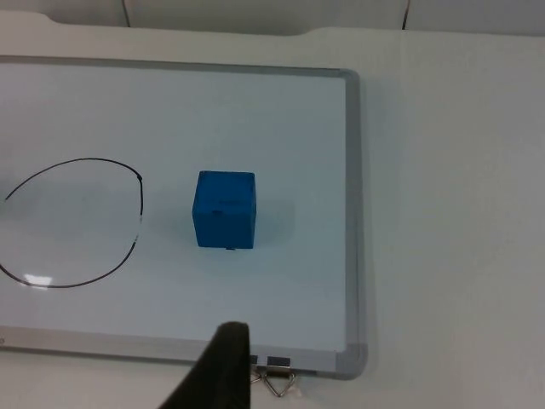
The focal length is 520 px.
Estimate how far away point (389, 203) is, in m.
0.507
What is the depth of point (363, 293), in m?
0.436
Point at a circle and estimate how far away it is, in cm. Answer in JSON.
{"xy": [71, 219], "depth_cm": 49.2}
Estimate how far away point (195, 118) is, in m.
0.584
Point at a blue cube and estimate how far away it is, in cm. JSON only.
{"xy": [224, 204], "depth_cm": 42.9}
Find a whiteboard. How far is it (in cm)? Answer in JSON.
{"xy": [111, 142], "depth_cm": 56.1}
